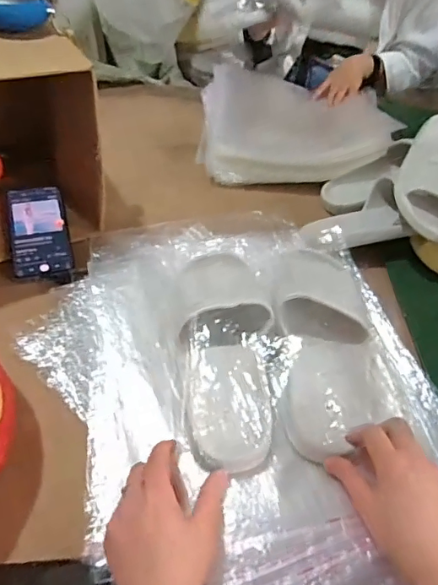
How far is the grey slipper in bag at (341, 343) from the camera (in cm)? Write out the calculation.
Edge pixels: (292, 251), (349, 452)
Physical size across the view ≈ 23.8 cm
Size in pixels = √((349 - 292)² + (452 - 251)²) = 209 px
Focal length ≈ 490 px
Depth = focal length × physical size / size in pixels = 490 × 23.8 / 209 = 55.8 cm
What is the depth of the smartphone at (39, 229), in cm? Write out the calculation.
Edge pixels: (47, 187), (60, 282)
Physical size across the view ≈ 13.3 cm
Size in pixels = √((60 - 47)² + (282 - 187)²) = 96 px
Depth = focal length × physical size / size in pixels = 490 × 13.3 / 96 = 67.9 cm
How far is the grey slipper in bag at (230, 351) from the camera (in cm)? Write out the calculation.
Edge pixels: (223, 253), (232, 475)
Physical size across the view ≈ 24.6 cm
Size in pixels = √((232 - 223)² + (475 - 253)²) = 222 px
Depth = focal length × physical size / size in pixels = 490 × 24.6 / 222 = 54.3 cm
